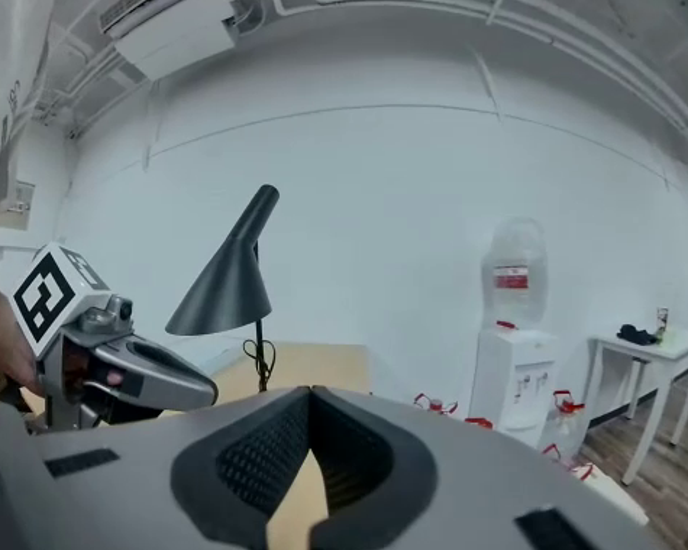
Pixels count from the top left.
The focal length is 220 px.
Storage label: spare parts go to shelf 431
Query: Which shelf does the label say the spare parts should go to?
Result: shelf 431
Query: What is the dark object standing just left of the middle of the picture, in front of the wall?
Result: a desk lamp
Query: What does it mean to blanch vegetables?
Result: boil briefly, then cool in ice water
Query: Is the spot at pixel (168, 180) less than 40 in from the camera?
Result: No
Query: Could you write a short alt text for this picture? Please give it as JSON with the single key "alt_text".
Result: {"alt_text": "Wide-angle view past a gripper of a white room with a black lamp and a water dispenser"}
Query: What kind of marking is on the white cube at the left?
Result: a black and white square marker
